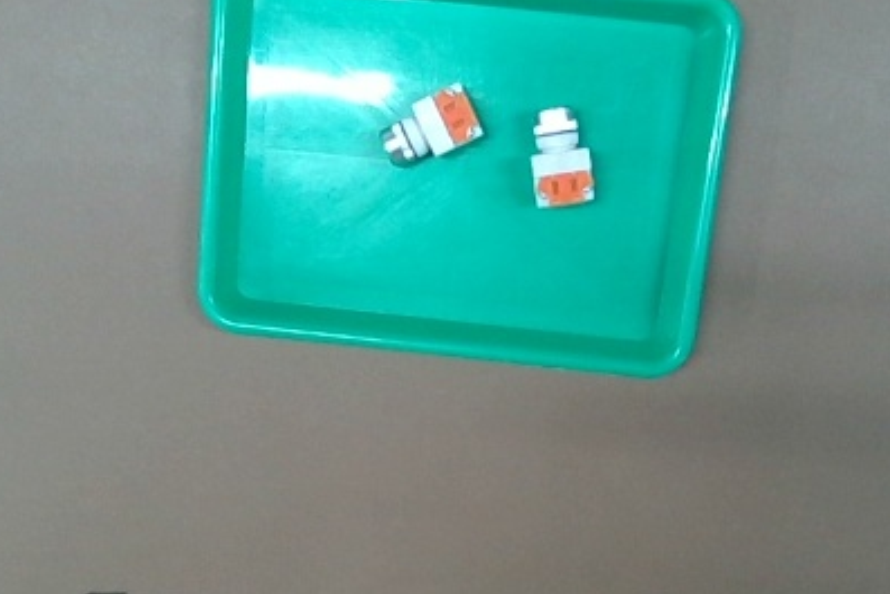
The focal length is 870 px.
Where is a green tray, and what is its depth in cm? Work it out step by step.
Position in the image: (332, 243)
Endpoints: (209, 138), (715, 185)
Apparent size = √((715 - 209)² + (185 - 138)²) = 508 px
Physical size ≈ 33.4 cm
Depth = focal length × physical size / apparent size = 870 × 33.4 / 508 = 57.2 cm
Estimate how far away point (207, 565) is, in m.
0.656
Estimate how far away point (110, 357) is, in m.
0.628
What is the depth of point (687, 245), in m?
0.575
